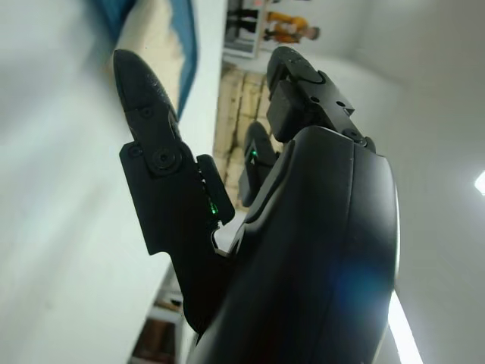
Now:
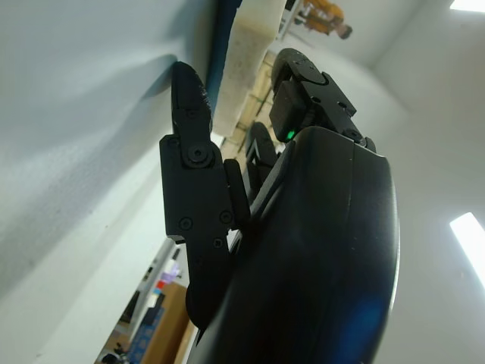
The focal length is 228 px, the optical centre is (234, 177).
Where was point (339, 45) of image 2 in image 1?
[312, 46]
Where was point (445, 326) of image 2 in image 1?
out of view
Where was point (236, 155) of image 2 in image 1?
hidden
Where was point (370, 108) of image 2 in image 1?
[362, 93]
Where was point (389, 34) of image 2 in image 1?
[357, 21]
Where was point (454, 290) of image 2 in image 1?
out of view
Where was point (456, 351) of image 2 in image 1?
out of view
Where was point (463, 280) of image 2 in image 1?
out of view
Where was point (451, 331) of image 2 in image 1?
out of view
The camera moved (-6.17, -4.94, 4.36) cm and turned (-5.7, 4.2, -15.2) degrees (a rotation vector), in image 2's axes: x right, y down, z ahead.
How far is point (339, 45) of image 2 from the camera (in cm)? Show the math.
In image 1: (312, 46)
Lens distortion: small
With the camera's turn undone = (312, 46) rotated by (5.7, -4.2, 15.2) degrees = (333, 43)
Parallax in x = 333 - 339 = -6 px, too small to triangulate
Estimated depth ≈ 368.9 cm
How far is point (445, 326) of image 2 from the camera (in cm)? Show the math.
In image 1: out of view, so can't triangulate
Estimated depth ≈ 199.3 cm
